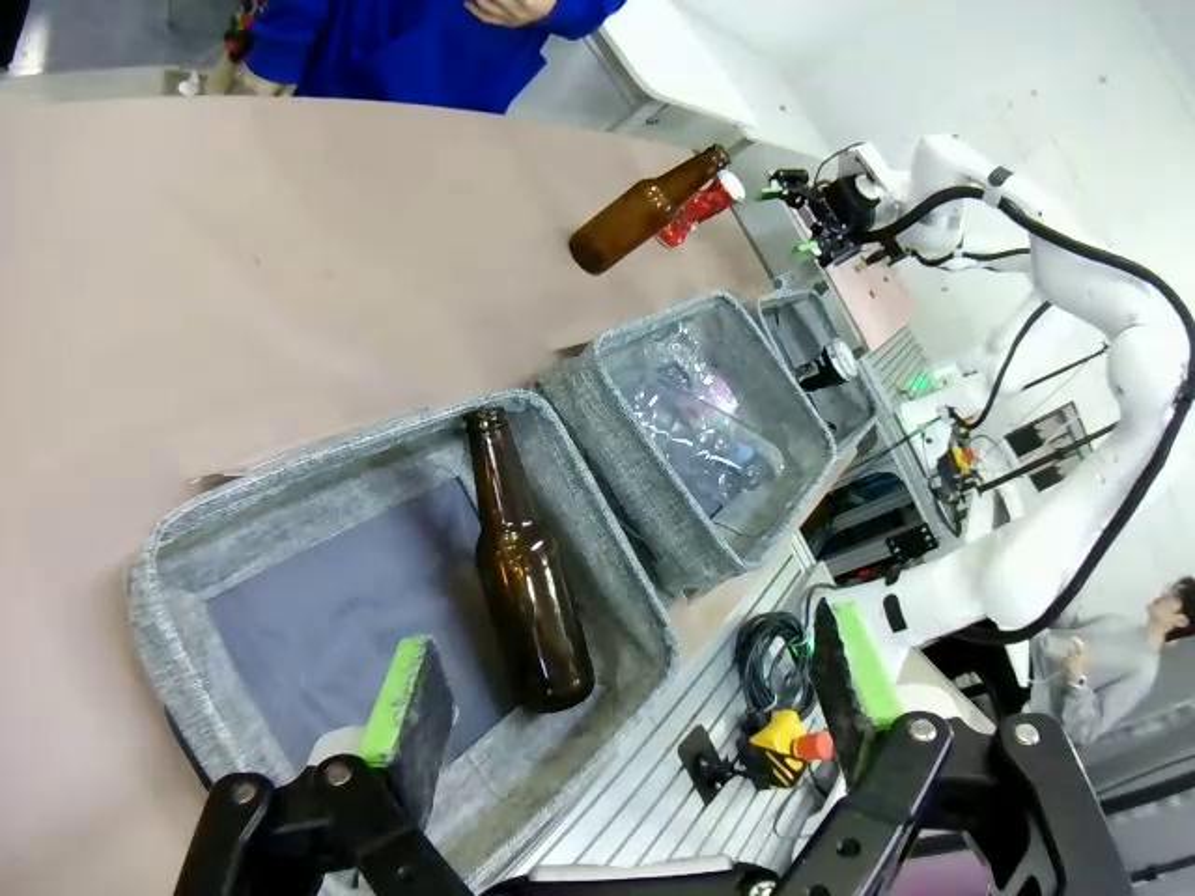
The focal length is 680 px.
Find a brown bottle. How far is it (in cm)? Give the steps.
Position in the image: (645, 210)
Edge pixels: (634, 184), (665, 224)
Span in the image = √((665 - 634)² + (224 - 184)²) = 51 px
True span ≈ 5.1 cm
Depth = focal length × true span / span in the image = 680 × 5.1 / 51 = 68.0 cm
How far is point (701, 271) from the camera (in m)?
0.907
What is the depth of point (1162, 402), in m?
0.612
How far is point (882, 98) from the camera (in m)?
2.890
